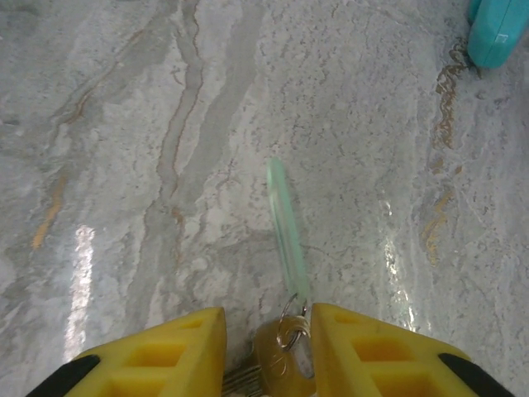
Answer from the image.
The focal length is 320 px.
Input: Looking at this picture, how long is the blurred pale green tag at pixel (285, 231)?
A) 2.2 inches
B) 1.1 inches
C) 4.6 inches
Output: A) 2.2 inches
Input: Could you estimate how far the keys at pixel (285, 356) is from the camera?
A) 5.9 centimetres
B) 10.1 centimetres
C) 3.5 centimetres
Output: B) 10.1 centimetres
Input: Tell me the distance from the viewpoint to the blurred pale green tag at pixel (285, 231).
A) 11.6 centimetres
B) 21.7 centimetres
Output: A) 11.6 centimetres
